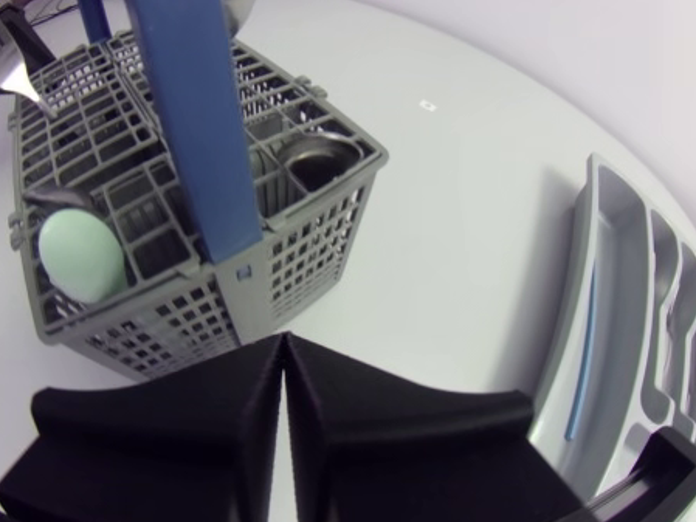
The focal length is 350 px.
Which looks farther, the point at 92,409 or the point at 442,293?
the point at 442,293

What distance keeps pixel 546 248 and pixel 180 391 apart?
0.32 m

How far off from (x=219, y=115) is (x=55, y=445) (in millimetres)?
76

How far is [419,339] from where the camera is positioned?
9.05 inches

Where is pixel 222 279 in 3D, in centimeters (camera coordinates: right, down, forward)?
(-4.4, 0.7, 11.8)

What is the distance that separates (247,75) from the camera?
167mm

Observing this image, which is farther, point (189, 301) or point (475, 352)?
point (475, 352)

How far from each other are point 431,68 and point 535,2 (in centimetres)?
24.4

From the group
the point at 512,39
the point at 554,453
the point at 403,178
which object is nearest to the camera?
the point at 554,453

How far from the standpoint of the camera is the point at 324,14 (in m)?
0.48

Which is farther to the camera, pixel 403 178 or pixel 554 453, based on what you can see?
pixel 403 178

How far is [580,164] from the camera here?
375 mm

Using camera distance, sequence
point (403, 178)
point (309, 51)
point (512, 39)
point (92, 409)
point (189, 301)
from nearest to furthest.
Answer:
point (92, 409)
point (189, 301)
point (403, 178)
point (309, 51)
point (512, 39)

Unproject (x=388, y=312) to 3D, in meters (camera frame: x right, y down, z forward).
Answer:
(0.028, 0.034, 0.237)

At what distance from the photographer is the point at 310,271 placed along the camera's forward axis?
0.18 m

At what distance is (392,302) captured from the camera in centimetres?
24.1

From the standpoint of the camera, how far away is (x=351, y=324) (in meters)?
0.23

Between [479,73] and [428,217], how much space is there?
315 millimetres

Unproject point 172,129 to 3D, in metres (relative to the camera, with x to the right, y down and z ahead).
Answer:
(-0.039, -0.031, 0.070)

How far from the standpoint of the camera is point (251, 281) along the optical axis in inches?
5.28

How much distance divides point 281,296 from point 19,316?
21.6 centimetres

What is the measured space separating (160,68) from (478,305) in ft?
0.81

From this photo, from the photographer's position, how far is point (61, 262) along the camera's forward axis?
9.0 centimetres
